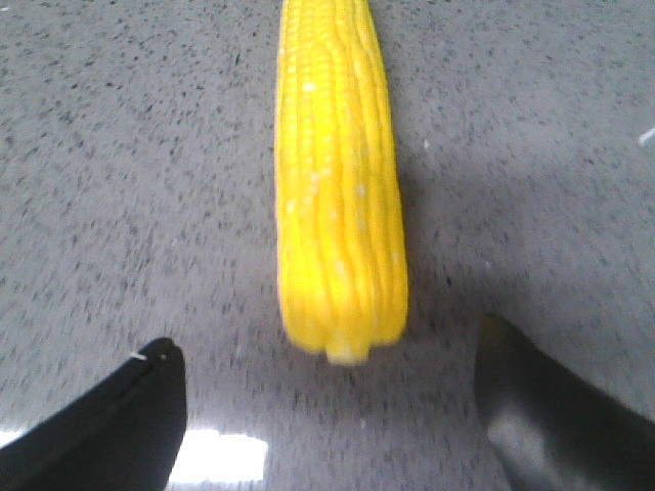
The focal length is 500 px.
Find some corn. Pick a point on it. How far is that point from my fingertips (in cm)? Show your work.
Where the fingertips would meet: pixel (337, 371), depth ≈ 11.7 cm
Corn: pixel (342, 265), depth ≈ 17.7 cm
Forward = object depth - fingertip depth = 17.7 - 11.7 = 6.0 cm
Right of the fingertips ≈ 0.3 cm
Down from the fingertips ≈ -2.1 cm
Distance = √(forward² + right² + down²) = √(6.0² + 0.3² + (-2.1)²) = 6.4 cm
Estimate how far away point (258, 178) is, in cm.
23.0
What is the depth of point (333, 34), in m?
0.201
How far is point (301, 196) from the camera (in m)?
0.185
